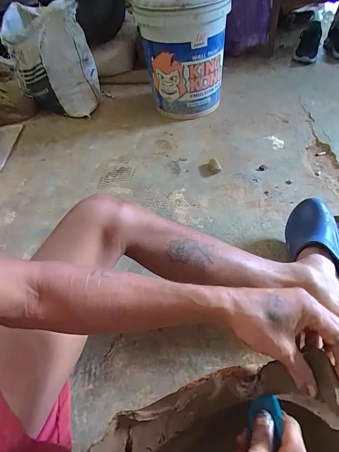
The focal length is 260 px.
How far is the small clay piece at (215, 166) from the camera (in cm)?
81.3
